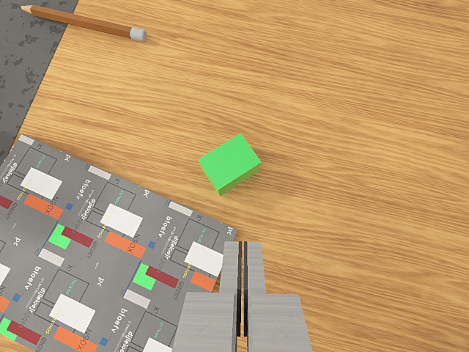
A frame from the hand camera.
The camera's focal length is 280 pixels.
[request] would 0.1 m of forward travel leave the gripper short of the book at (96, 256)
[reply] No
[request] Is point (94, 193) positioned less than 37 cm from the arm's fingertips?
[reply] Yes
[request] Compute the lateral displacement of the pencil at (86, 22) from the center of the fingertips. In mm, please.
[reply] 150 mm left
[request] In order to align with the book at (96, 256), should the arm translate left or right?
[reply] Left
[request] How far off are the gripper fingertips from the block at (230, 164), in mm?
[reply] About 97 mm
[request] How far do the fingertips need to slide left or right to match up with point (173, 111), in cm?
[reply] 6.5 cm left
